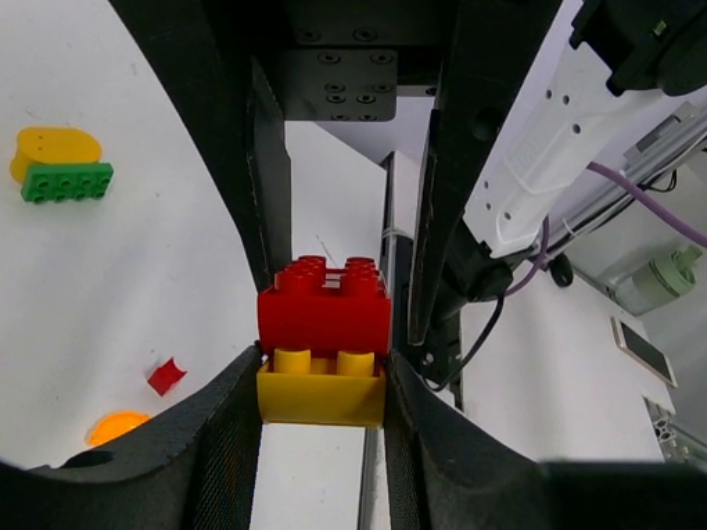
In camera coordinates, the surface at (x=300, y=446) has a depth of 43 cm.
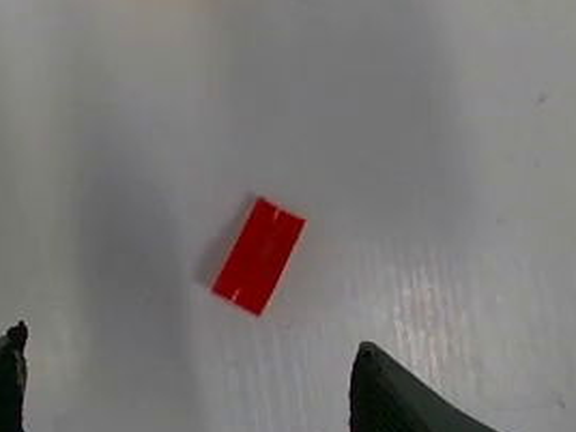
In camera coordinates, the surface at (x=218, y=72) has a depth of 26 cm.
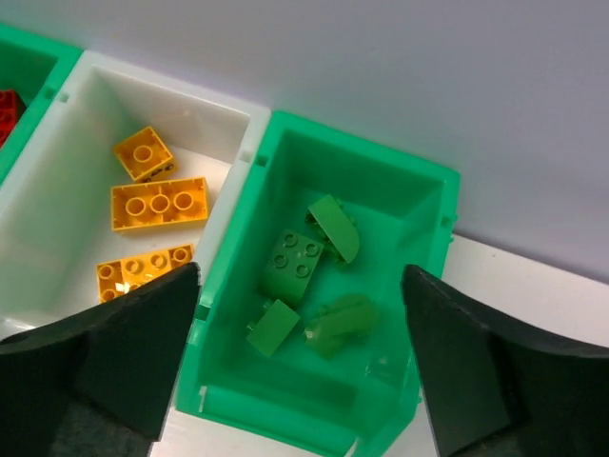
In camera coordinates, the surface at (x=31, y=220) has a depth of 21 cm.
